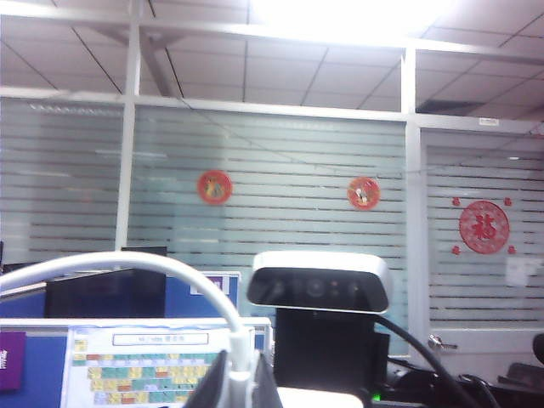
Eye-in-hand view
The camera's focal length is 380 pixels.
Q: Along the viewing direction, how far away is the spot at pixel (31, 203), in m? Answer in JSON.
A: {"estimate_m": 1.5}
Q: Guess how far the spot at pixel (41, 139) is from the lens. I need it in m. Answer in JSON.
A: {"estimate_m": 1.6}
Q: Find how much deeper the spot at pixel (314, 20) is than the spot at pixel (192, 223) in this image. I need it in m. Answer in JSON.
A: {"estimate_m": 0.3}
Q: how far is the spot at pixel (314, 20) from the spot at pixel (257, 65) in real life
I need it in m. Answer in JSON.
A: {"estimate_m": 0.5}
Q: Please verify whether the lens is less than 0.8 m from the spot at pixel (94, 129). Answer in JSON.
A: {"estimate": false}
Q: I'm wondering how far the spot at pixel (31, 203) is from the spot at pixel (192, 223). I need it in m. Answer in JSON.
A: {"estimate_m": 0.6}
